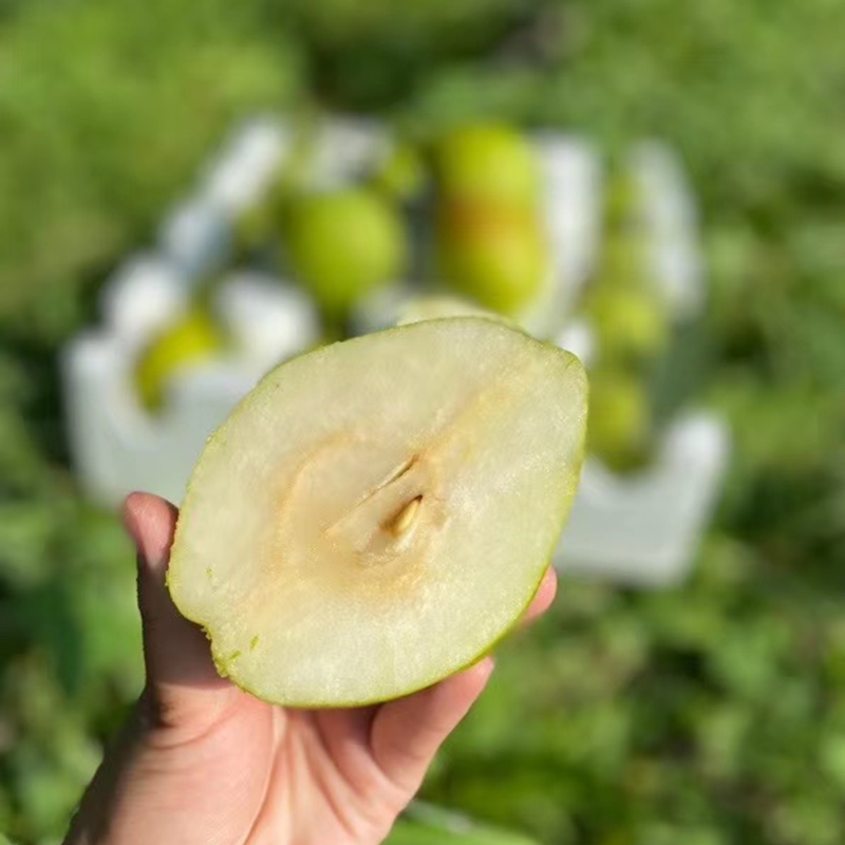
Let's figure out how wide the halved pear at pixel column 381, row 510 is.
Around 8.8 centimeters, I'd say.
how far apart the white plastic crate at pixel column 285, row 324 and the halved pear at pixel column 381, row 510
They're about 39.9 centimeters apart.
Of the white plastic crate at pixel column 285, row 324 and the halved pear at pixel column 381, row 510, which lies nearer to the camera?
It's the halved pear.
